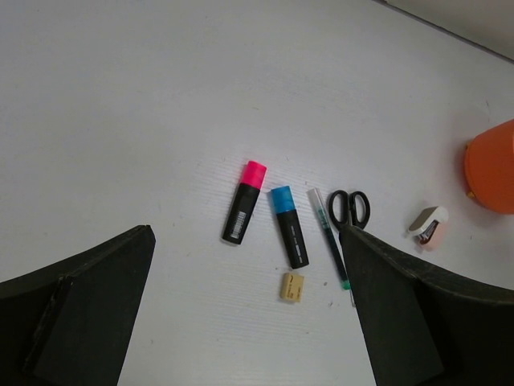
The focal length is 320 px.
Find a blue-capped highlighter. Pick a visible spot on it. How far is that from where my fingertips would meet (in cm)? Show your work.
Where the fingertips would meet: at (246, 231), depth ≈ 14.9 cm
Blue-capped highlighter: at (286, 213), depth ≈ 39.5 cm
Forward = object depth − fingertip depth = 39.5 − 14.9 = 24.6 cm
Right of the fingertips ≈ 4.0 cm
Down from the fingertips ≈ 0.4 cm
Total distance = √(forward² + right² + down²) = √(24.6² + 4.0² + 0.4²) = 24.9 cm
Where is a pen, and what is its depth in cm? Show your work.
Pixel: (315, 195)
Opposite edges: (312, 189), (346, 289)
Size in the image = √((346 − 312)² + (289 − 189)²) = 106 px
True size ≈ 14.0 cm
Distance = focal length × true size ÷ size in the image = 320 × 14.0 ÷ 106 = 42.3 cm
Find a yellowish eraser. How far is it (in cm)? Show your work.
Pixel: (293, 281)
Opposite edges: (289, 301), (294, 274)
Size in the image = √((294 − 289)² + (301 − 274)²) = 27 px
True size ≈ 3.2 cm
Distance = focal length × true size ÷ size in the image = 320 × 3.2 ÷ 27 = 37.9 cm
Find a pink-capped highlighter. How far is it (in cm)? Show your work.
Pixel: (249, 189)
Opposite edges: (231, 242), (257, 163)
Size in the image = √((257 − 231)² + (242 − 163)²) = 83 px
True size ≈ 10.4 cm
Distance = focal length × true size ÷ size in the image = 320 × 10.4 ÷ 83 = 40.1 cm
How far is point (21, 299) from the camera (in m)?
0.068
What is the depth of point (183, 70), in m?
0.407
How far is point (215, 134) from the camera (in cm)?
40.3
